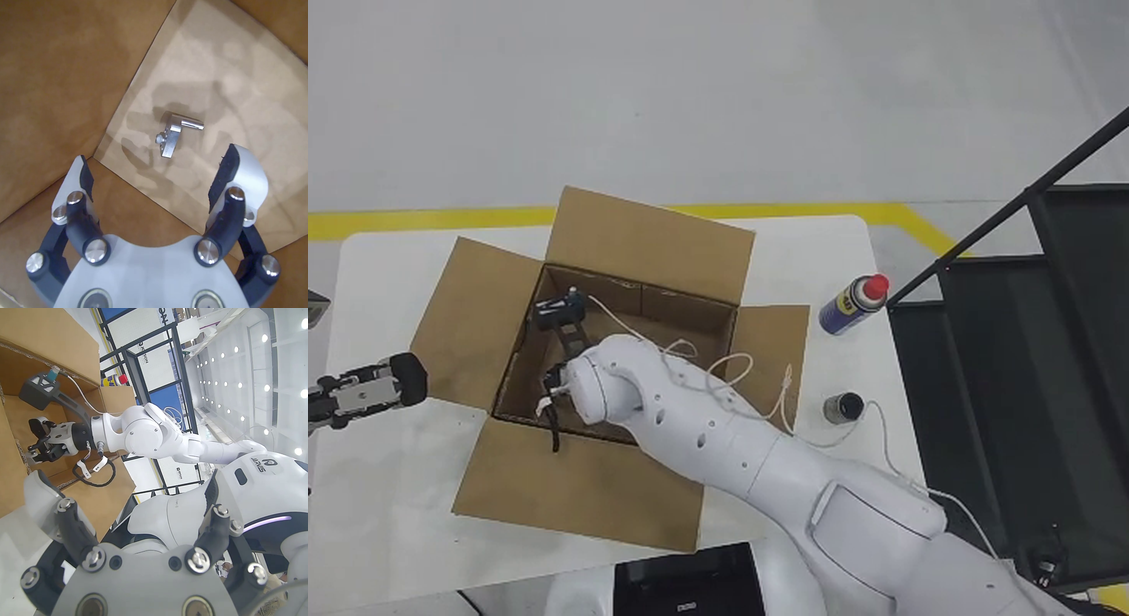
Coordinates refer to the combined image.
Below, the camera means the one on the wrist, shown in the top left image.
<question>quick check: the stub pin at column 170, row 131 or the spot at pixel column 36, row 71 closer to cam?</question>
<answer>the spot at pixel column 36, row 71</answer>
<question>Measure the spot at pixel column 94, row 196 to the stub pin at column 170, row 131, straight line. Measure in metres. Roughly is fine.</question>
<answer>0.11 m</answer>
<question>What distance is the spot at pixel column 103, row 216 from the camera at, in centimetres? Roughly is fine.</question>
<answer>16 cm</answer>
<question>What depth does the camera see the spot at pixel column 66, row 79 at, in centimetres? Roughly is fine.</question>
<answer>8 cm</answer>
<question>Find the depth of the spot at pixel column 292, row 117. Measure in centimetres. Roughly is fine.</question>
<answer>12 cm</answer>
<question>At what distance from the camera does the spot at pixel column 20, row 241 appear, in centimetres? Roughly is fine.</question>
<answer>11 cm</answer>
